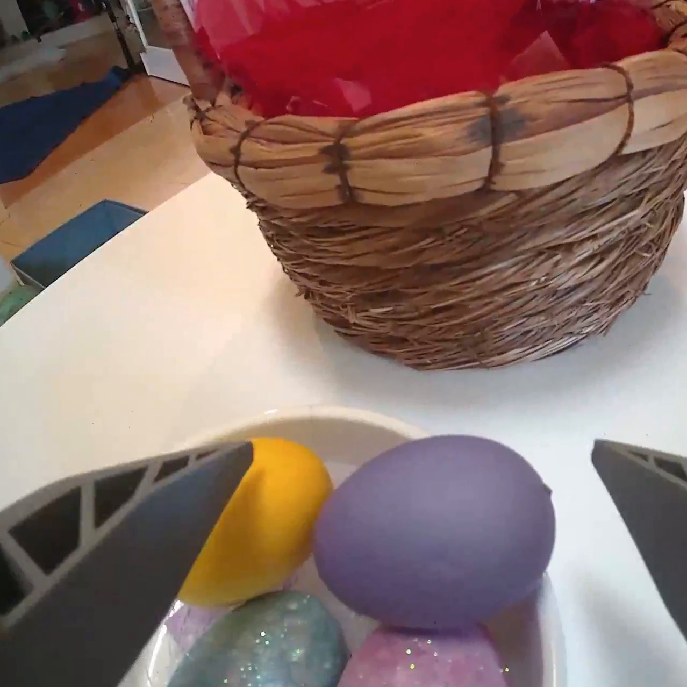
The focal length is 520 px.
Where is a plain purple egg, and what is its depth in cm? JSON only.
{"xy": [437, 536], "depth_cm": 9.9}
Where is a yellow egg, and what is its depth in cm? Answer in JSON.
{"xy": [256, 548], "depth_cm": 12.2}
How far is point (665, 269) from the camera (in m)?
0.273
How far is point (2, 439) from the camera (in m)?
0.236
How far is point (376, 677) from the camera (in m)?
0.103
